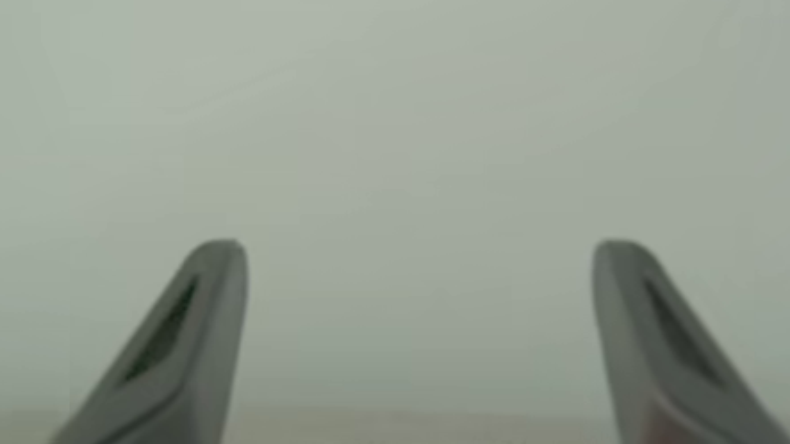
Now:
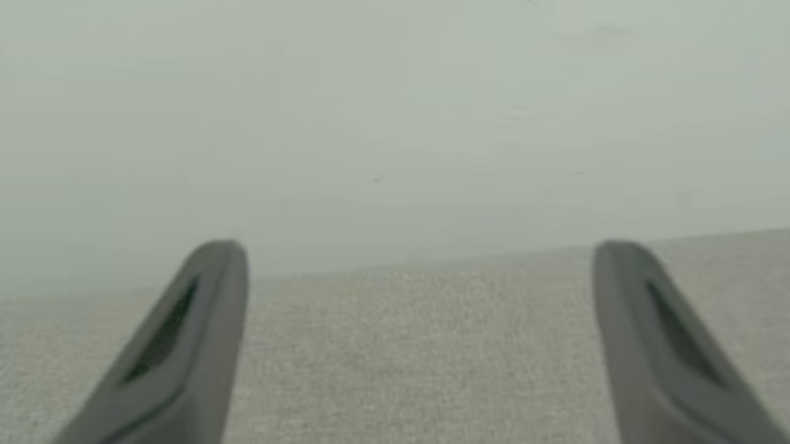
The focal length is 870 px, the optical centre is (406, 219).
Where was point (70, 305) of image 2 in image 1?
[356, 428]
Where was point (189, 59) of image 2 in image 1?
[467, 195]
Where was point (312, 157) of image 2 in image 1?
[576, 295]
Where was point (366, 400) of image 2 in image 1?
out of view
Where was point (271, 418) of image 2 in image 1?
out of view
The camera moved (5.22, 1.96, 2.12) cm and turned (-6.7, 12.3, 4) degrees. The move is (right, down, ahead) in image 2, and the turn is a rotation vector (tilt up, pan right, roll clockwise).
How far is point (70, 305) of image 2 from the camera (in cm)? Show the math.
Same point in image 1: (356, 428)
Lens distortion: small
With the camera's turn undone = (356, 428) rotated by (6.7, -12.3, -4) degrees = (178, 337)
Disparity in x = 178 − 70 = 108 px
Pixels from centre = 178 − 406 = -228 px
Depth = (focal length × move right − pixels from centre × move ahead) / disparity = (870 × 5.22 − (-228) × 2.12) / 108 = (4541.4 − (-483.36)) / 108 = 5024.76 / 108 = 46.5 cm
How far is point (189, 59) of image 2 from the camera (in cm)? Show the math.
Same point in image 1: (467, 195)
Lens distortion: small
With the camera's turn undone = (467, 195) rotated by (6.7, -12.3, -4) degrees = (273, 94)
Disparity in x = 273 − 189 = 84 px
Pixels from centre = 273 − 406 = -133 px
Depth = (focal length × move right − pixels from centre × move ahead) / disparity = (870 × 5.22 − (-133) × 2.12) / 84 = (4541.4 − (-281.96)) / 84 = 4823.36 / 84 = 57.4 cm
